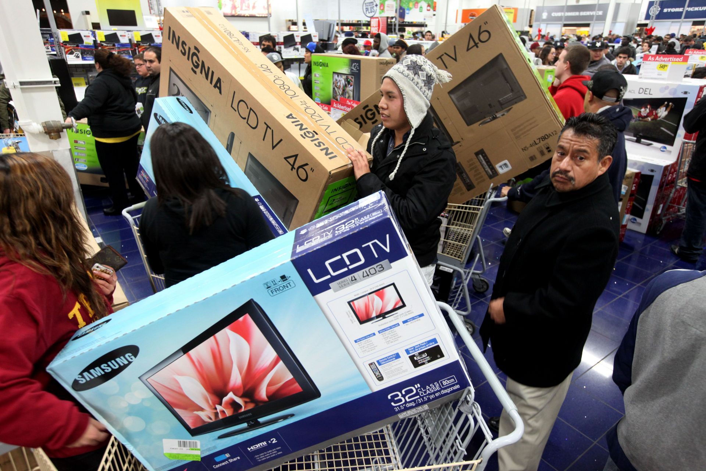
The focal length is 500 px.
Comparing the man in knit hat at (x=409, y=156) and the cardboard tv box at (x=485, y=105), the smaller distance from the camera belongs to the man in knit hat.
Side to side, the width of the baseball cap at (x=607, y=85) is about 15 centimetres.
In reality, the cardboard tv box at (x=485, y=105) is 100 centimetres wide.
Checking the baseball cap at (x=607, y=85) against the black wool coat, the one with less depth is the black wool coat.
